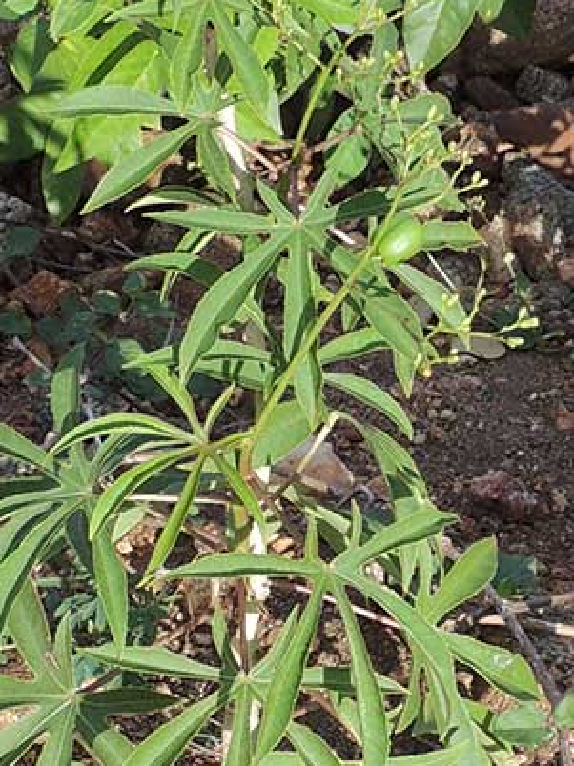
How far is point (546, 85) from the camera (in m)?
3.096
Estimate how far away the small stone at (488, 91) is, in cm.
303.3
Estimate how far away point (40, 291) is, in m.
2.613
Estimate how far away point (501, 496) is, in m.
2.133
